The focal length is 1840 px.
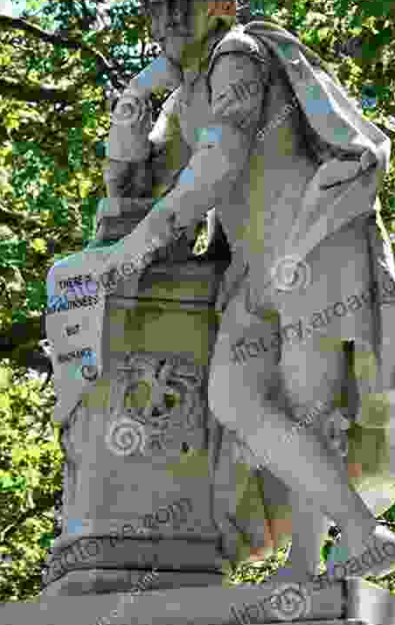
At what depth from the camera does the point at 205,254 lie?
27.5ft

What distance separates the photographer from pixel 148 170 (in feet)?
28.5

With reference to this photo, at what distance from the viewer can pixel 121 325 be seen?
810 centimetres

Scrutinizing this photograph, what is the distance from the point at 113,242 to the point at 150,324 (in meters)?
0.53

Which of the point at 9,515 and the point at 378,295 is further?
the point at 9,515

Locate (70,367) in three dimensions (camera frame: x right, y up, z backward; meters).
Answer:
(-0.57, -0.25, -8.18)

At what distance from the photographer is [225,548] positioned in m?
8.00

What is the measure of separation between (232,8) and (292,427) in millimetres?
2053

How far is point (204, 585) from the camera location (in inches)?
309

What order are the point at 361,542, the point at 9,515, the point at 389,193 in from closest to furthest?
the point at 361,542
the point at 389,193
the point at 9,515

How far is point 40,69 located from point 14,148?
815mm

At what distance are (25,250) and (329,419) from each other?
28.5ft

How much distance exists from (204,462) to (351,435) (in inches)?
26.8

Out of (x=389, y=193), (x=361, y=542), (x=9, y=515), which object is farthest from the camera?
(x=9, y=515)

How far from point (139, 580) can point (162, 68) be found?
2.41 meters

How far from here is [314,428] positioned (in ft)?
25.0

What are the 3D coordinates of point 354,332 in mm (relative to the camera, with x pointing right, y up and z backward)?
(661, -85, -7736)

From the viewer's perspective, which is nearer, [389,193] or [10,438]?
[389,193]

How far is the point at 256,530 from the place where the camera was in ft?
26.3

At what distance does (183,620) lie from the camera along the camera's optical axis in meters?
7.31

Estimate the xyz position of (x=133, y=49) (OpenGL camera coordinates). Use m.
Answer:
(-0.57, 2.32, -16.32)

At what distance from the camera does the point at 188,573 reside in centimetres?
787
